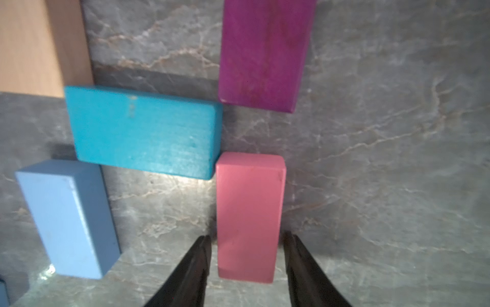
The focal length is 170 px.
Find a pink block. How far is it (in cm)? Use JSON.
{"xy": [250, 175], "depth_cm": 7.2}
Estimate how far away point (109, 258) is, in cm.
10.1
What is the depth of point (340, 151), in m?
0.08
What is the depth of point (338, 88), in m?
0.07
